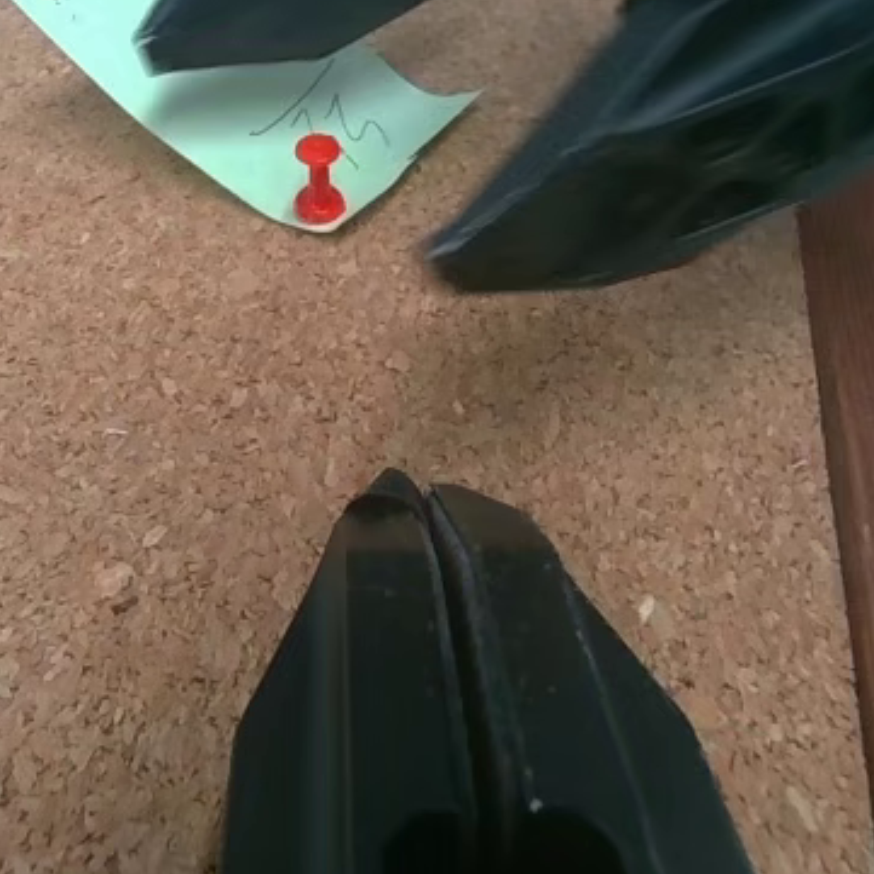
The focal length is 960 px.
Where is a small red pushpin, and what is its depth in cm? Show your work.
Pixel: (323, 207)
Edges: (320, 134), (320, 223)
Size in the image = 223 - 134 = 89 px
Actual size ≈ 1.4 cm
Distance = focal length × actual size / size in the image = 960 × 1.4 / 89 = 15.1 cm
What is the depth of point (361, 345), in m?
0.134
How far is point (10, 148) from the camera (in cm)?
17.0
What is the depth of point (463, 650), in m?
0.070
